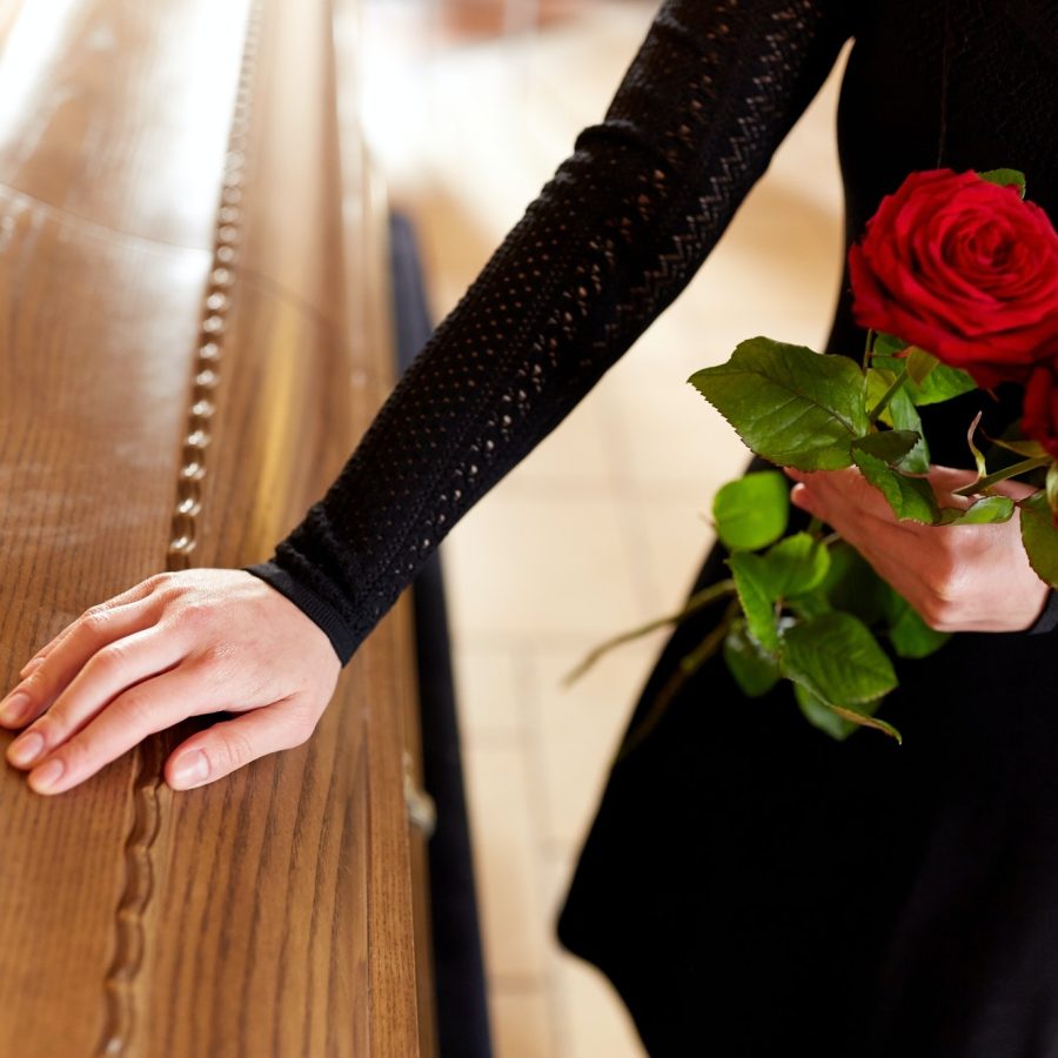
The estimated distance from the green rose leaf seen at (x=790, y=403) to the rose stem seen at (x=653, y=625) is 13.7 inches.
The 3D distance between the point at (x=85, y=531) and the point at (x=5, y=186) comes to 13.5 inches.
Of the green rose leaf seen at (x=790, y=403) and the rose stem seen at (x=653, y=625), the shallower in depth is the green rose leaf.
As far as I can tell, the point at (x=85, y=531) is 40.0 inches from the camera.
The actual distance between the point at (x=423, y=413) and the point at (x=286, y=712) is close to 7.5 inches.
Comparing the point at (x=286, y=712) with the point at (x=5, y=186), the object at greater depth is the point at (x=5, y=186).
From the viewpoint of this photo, the point at (x=423, y=413) is 41.5 inches away.
